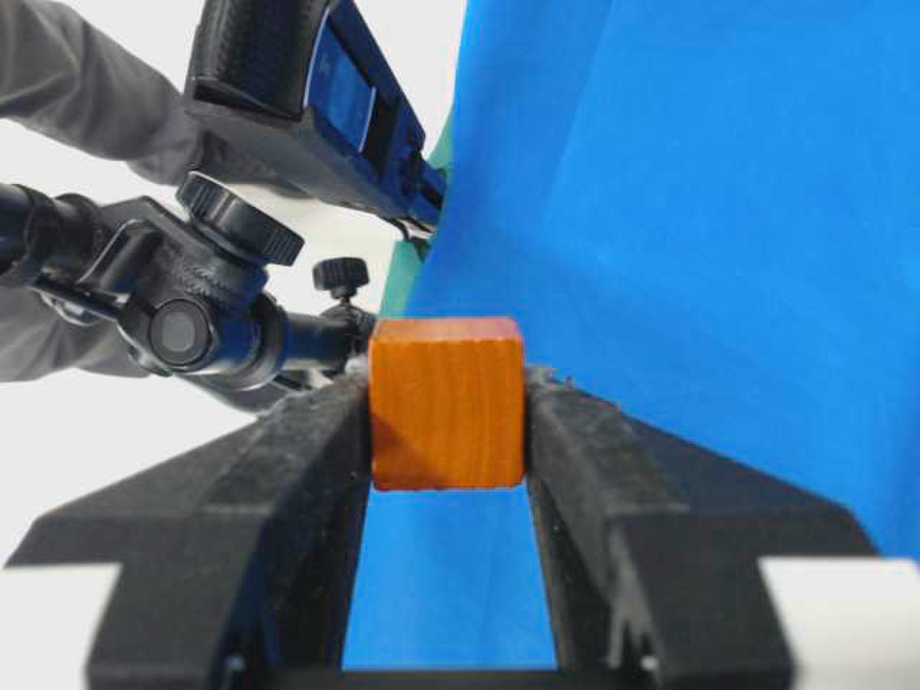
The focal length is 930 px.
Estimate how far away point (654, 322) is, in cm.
41.3
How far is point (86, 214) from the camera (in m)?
0.307
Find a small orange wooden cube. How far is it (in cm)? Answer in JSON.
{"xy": [446, 374], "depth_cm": 14.7}
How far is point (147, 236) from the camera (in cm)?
30.2
